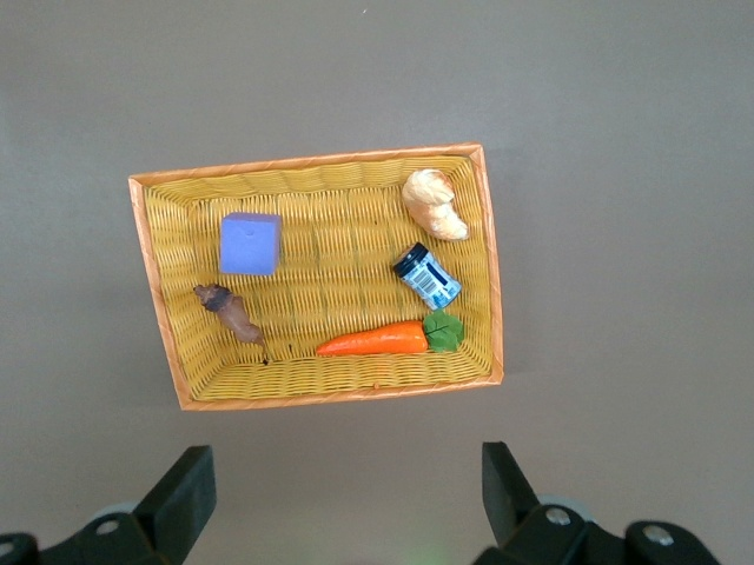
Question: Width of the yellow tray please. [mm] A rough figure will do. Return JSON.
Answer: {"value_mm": 391}

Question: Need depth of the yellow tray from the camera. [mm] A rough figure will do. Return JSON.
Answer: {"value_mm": 579}

